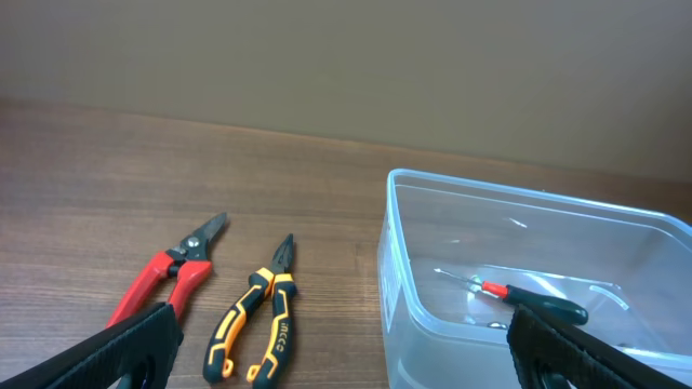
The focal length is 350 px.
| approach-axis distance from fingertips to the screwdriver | 198 mm |
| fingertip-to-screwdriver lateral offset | 166 mm right |
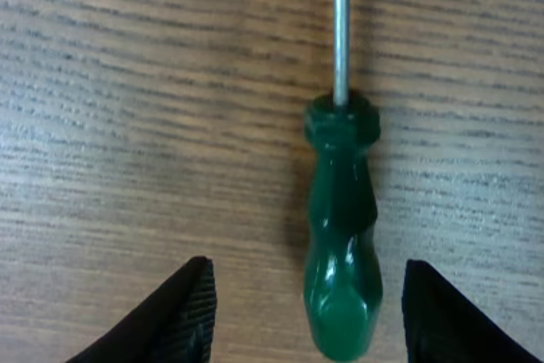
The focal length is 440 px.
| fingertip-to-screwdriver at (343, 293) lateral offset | 8 mm right |
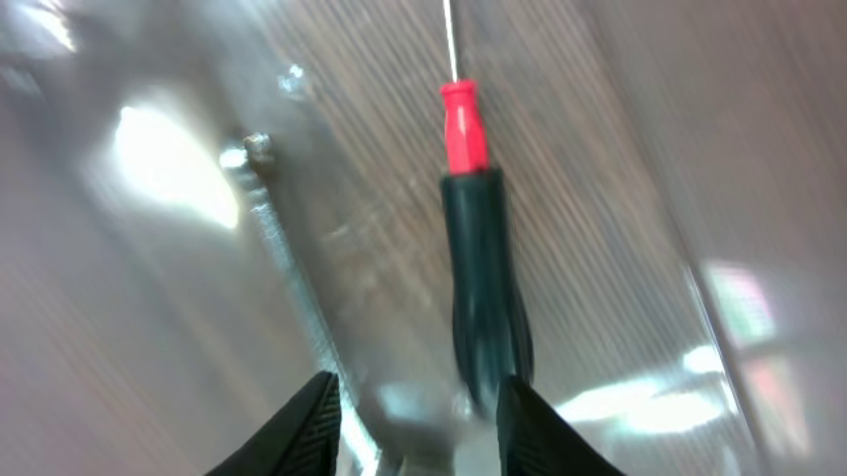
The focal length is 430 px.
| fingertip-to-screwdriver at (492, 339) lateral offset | 22 mm right |
